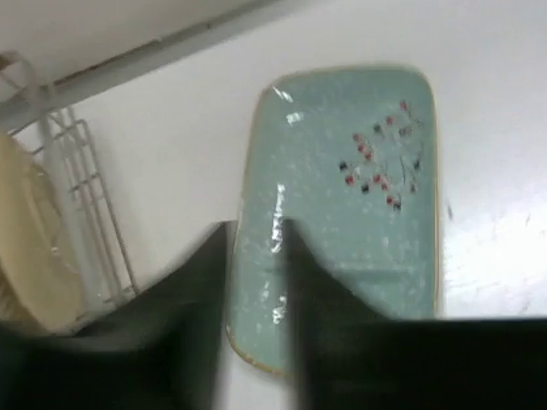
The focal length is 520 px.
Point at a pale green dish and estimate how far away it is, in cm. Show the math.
Position in the image: (343, 150)
Edge pixels: (238, 220), (436, 220)
Span in the image = 436 - 238 = 198 px
Actual span ≈ 14.2 cm
Distance from the camera = focal length * actual span / span in the image = 520 * 14.2 / 198 = 37.3 cm
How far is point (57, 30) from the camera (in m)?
0.478
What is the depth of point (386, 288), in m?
0.320
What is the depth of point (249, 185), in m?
0.393
